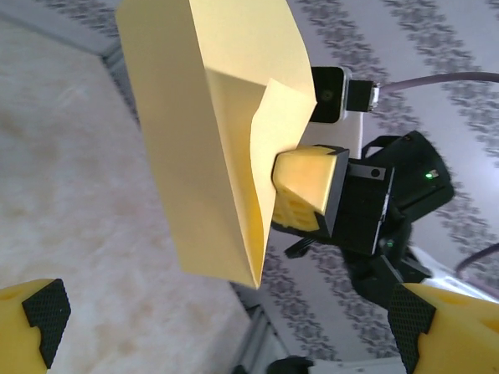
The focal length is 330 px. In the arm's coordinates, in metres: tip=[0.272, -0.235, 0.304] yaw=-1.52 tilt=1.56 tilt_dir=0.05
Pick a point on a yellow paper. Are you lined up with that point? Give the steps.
Yellow paper: at (217, 59)
Spot straight below the gripper: below the picture
Offset right in the picture ≈ -0.047 m
Offset up in the picture ≈ 0.089 m
Picture right, in the arm's axes = (cos(yaw), sin(yaw)) = (cos(-1.52), sin(-1.52)) = (0.051, -0.999)
Picture up, in the arm's axes = (-sin(yaw), cos(yaw)) = (0.999, 0.051)
Move = offset right * picture right + offset up * picture up = -0.047 * (0.051, -0.999) + 0.089 * (0.999, 0.051) = (0.087, 0.051) m
New position = tip + move = (0.272, -0.235) + (0.087, 0.051) = (0.359, -0.184) m
Distance to move = sqrt(0.087^2 + 0.051^2) = 0.101 m
Lined up (within 0.02 m)? 0.101 >= 0.02, so no
